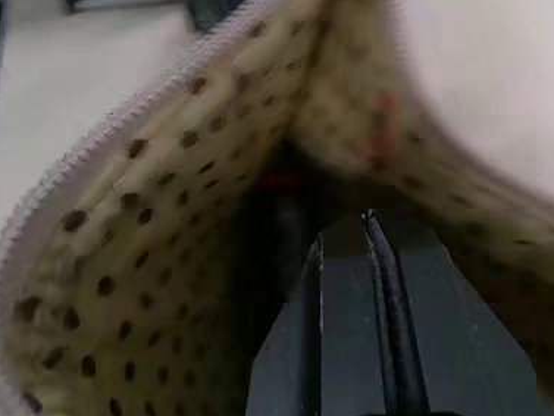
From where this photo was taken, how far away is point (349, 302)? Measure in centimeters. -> About 7.0 cm.
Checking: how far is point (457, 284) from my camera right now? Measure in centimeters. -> Roughly 7.0 cm from the viewpoint.
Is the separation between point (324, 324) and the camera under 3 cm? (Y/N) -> N
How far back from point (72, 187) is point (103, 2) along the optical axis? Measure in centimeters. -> Around 14.8 cm, I think.
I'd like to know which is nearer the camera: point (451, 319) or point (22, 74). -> The closer one is point (451, 319).
